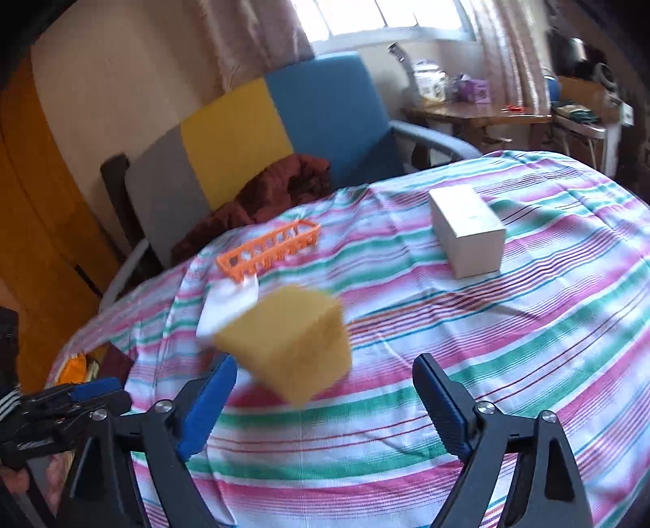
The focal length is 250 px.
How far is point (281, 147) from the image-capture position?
2.520 ft

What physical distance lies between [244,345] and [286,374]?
0.102 feet

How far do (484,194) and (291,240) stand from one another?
26.2cm

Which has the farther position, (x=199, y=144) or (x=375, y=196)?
(x=199, y=144)

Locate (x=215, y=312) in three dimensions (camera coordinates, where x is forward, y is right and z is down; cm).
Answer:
(24.1, -11.2, 2.9)

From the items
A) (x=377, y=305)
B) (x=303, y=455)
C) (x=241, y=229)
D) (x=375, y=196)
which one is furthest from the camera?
(x=241, y=229)

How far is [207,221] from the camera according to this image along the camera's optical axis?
607 mm

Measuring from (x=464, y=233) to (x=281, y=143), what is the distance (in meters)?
0.778

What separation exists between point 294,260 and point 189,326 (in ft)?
0.532

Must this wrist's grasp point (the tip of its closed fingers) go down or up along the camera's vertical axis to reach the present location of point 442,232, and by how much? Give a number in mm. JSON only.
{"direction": "up", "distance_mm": 90}

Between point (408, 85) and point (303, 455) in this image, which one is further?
point (408, 85)

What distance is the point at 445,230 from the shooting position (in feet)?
0.707

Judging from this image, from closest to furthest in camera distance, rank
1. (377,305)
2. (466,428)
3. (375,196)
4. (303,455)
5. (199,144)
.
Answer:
(466,428)
(303,455)
(377,305)
(375,196)
(199,144)

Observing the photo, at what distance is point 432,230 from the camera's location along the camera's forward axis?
0.898ft

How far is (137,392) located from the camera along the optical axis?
22.3 centimetres

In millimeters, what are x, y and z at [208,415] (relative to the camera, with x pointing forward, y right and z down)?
(78, -44, 50)

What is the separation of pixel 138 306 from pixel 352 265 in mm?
421

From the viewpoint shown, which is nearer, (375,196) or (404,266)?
(404,266)

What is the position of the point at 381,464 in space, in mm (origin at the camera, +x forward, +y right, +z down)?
(125, 36, 113)

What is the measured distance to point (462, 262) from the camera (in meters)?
0.199

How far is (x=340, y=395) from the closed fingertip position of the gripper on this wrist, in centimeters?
6.3

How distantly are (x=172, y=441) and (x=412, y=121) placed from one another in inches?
49.95

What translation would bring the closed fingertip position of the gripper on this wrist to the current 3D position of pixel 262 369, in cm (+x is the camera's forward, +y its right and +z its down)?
(0.5, -3.6, 1.2)

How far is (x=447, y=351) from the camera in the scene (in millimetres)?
167

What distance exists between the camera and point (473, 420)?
0.061m

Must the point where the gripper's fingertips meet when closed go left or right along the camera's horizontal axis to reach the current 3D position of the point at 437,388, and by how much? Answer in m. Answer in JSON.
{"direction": "right", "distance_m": 0.042}

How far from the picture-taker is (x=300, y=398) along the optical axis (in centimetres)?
15.6
